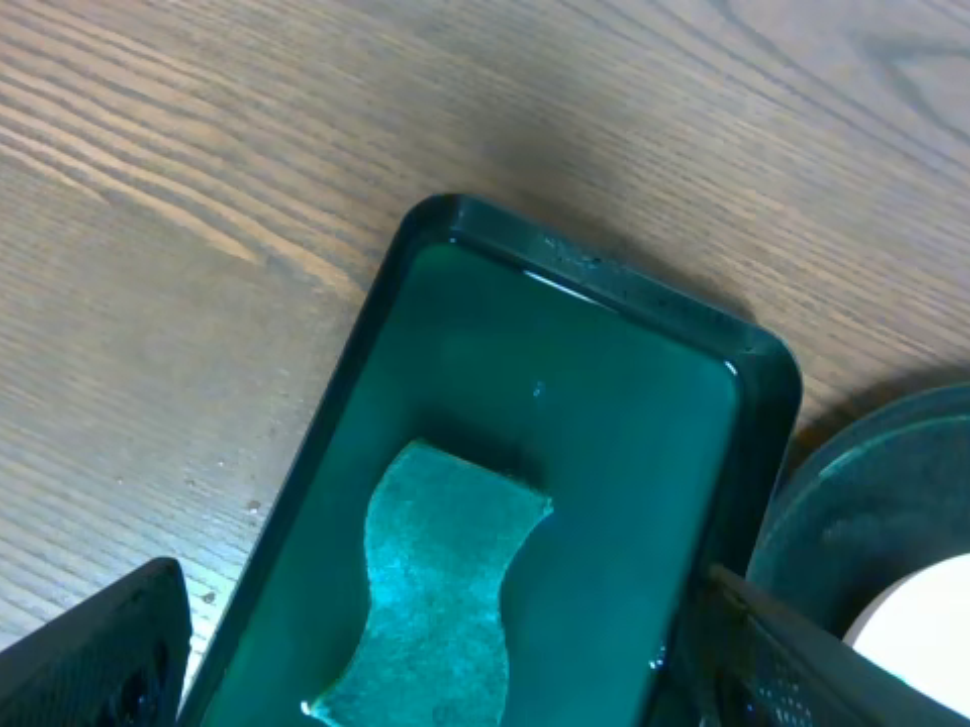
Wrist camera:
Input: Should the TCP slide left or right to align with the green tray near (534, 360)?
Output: right
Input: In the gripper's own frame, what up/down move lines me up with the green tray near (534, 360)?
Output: down: 61 mm
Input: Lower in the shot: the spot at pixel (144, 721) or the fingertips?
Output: the spot at pixel (144, 721)
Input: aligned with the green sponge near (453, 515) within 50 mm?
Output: no
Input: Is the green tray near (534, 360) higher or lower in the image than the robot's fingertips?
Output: higher
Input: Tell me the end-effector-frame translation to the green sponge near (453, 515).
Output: right: 7 mm, down: 101 mm and forward: 143 mm
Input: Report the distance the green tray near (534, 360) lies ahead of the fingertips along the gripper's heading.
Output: 206 mm
